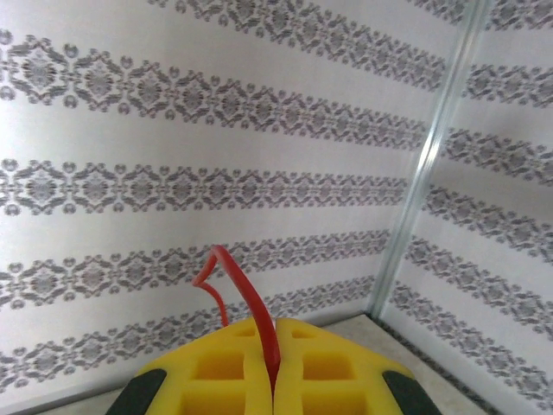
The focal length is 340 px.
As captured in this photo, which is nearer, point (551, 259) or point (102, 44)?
point (102, 44)

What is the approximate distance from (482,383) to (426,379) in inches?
5.13

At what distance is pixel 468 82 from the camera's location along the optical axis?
28.67 inches

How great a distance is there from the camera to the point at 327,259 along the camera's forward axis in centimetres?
77.5

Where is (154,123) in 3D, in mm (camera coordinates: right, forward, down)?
(-158, 459, -118)

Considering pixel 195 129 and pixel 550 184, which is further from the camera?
pixel 550 184

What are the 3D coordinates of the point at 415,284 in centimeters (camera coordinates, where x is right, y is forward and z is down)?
(36.4, 85.3, 18.8)

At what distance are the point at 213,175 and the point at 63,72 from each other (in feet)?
0.774

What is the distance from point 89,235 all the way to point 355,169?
50.8 centimetres

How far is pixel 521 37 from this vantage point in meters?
0.648

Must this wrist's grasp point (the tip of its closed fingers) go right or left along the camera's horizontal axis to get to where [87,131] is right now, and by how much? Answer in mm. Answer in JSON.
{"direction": "left", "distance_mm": 227}

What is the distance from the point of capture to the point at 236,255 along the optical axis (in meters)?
0.623

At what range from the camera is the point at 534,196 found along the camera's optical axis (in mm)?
642

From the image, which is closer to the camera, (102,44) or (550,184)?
(102,44)

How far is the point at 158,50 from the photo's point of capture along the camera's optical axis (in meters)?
0.428

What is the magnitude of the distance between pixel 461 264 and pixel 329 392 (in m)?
0.819

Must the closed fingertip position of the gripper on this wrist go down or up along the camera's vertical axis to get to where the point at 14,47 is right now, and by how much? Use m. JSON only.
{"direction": "up", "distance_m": 0.205}

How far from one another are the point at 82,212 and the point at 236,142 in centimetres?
24.2

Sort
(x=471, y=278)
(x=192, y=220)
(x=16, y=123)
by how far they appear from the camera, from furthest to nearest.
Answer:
(x=471, y=278), (x=192, y=220), (x=16, y=123)

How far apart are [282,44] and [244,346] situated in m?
0.528

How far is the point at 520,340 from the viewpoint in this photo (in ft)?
2.191

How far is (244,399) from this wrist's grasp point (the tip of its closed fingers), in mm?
36

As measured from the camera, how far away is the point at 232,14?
46.3 cm

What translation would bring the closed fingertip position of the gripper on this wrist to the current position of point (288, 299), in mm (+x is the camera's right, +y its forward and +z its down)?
(37, 654, 162)

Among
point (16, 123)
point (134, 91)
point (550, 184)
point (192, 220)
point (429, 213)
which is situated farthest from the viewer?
point (429, 213)

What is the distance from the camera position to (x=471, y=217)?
0.737m

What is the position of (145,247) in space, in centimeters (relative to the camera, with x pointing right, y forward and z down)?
(-19.1, 51.7, 5.7)
